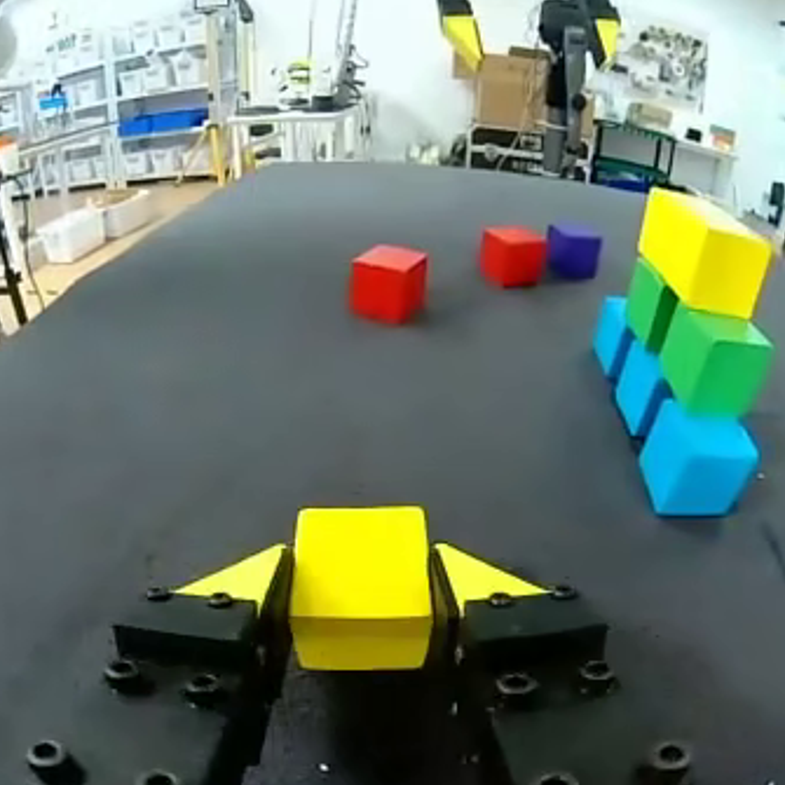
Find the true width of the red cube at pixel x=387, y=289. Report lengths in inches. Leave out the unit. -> 1.6
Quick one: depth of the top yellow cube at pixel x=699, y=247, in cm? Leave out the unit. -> 13.8
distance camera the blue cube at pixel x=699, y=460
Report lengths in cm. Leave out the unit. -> 13.3
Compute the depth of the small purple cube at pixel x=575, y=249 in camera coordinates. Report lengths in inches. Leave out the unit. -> 12.3
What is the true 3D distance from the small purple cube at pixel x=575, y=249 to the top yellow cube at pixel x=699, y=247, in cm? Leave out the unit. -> 18.1
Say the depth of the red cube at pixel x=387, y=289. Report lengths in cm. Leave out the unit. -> 24.8
